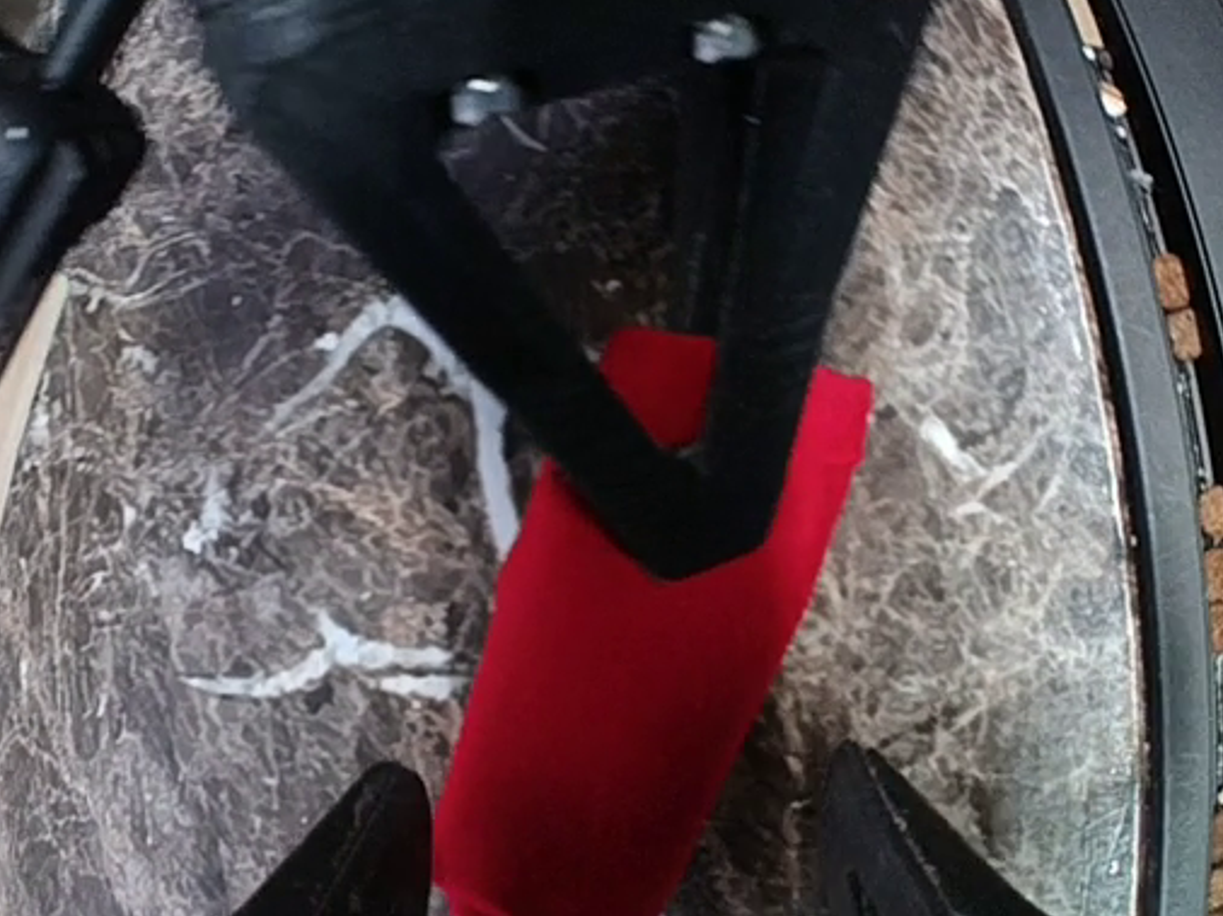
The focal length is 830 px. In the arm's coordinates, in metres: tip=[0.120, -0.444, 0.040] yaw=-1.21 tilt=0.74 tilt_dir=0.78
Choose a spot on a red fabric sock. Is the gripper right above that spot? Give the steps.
Red fabric sock: at (619, 687)
Spot straight below the gripper: (635, 784)
Error right in the picture ~ -0.001 m
Error up in the picture ~ 0.012 m
Picture right, in the arm's axes = (cos(yaw), sin(yaw)) = (cos(-1.21), sin(-1.21)) = (0.353, -0.936)
Picture up, in the arm's axes = (-sin(yaw), cos(yaw)) = (0.936, 0.353)
Move = error right * picture right + error up * picture up = -0.001 * (0.353, -0.936) + 0.012 * (0.936, 0.353) = (0.011, 0.005) m
Target = tip + move = (0.120, -0.444) + (0.011, 0.005) = (0.131, -0.439) m
Distance to move = sqrt(0.011**2 + 0.005**2) = 0.012 m
Lined up (within 0.02 m)? 0.012 < 0.02, so yes
